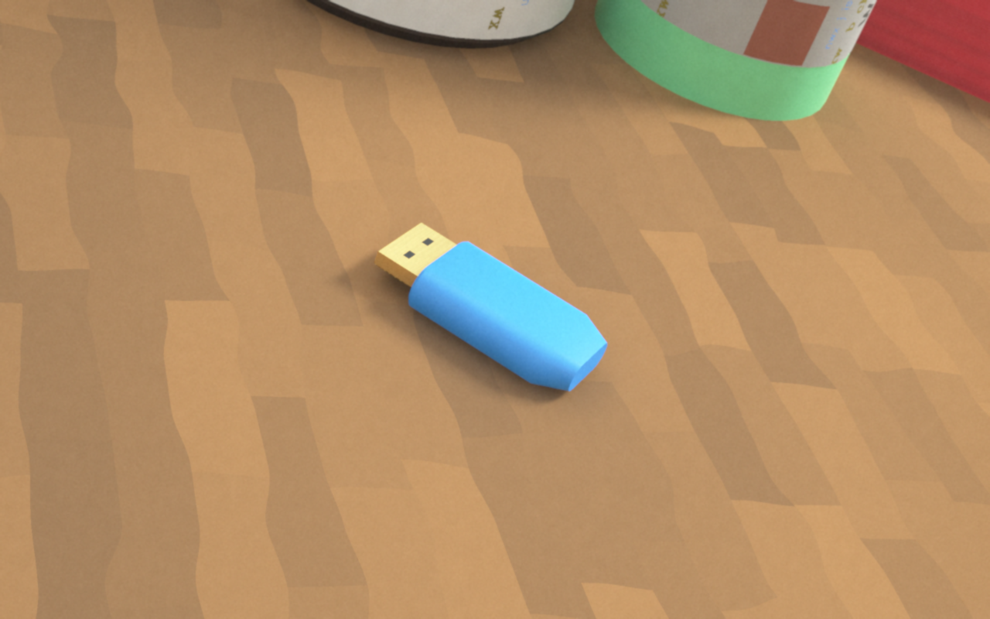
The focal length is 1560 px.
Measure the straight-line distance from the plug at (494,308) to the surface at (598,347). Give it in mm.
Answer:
19 mm
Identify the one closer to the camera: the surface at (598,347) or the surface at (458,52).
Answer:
The surface at (598,347)
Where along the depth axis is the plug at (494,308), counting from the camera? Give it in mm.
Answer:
263 mm
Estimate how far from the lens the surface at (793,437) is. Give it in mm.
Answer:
275 mm
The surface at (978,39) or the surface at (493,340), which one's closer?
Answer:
The surface at (493,340)
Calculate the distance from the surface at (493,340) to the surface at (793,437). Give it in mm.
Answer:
57 mm
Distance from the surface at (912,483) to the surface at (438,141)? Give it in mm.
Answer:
115 mm
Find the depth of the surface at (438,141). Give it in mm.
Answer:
316 mm
